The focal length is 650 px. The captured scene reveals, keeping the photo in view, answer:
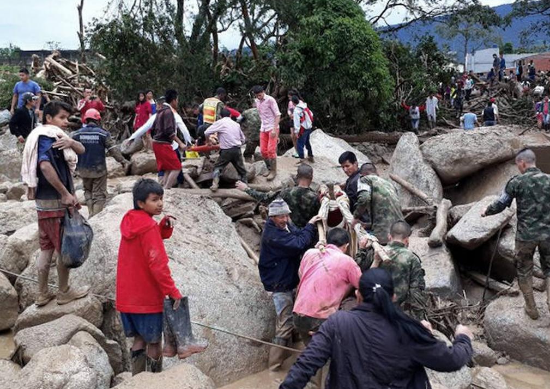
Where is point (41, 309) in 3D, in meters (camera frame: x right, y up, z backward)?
(-2.10, -1.03, -5.92)

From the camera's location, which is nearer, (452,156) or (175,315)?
(175,315)

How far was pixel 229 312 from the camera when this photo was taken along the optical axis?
21.3 feet

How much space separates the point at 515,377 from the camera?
7.03 meters

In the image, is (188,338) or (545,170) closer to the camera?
(188,338)

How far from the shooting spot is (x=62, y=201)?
18.3ft

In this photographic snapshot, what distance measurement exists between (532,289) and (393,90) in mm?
12934

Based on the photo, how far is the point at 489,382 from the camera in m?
6.30

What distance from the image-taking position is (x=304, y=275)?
552cm

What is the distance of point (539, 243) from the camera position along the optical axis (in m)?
6.78

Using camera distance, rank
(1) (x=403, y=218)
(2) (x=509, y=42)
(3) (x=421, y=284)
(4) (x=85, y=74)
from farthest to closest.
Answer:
(2) (x=509, y=42) > (4) (x=85, y=74) > (1) (x=403, y=218) > (3) (x=421, y=284)

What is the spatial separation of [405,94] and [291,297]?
14955mm

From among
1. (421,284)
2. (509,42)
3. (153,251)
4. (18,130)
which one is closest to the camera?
(153,251)

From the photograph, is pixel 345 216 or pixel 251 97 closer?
pixel 345 216

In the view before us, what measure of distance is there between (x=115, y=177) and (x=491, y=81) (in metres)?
20.6

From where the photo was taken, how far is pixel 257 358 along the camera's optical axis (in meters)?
6.39

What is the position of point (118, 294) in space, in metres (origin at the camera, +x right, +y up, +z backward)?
(-1.14, -0.73, -4.77)

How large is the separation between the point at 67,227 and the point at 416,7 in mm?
20995

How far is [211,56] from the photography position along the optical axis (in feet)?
60.3

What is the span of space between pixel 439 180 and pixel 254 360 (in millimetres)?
6622

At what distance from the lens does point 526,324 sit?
23.8ft

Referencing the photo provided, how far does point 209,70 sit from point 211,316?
40.3 feet

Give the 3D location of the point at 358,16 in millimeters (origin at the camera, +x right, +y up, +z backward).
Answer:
(2221, 4710, -17201)
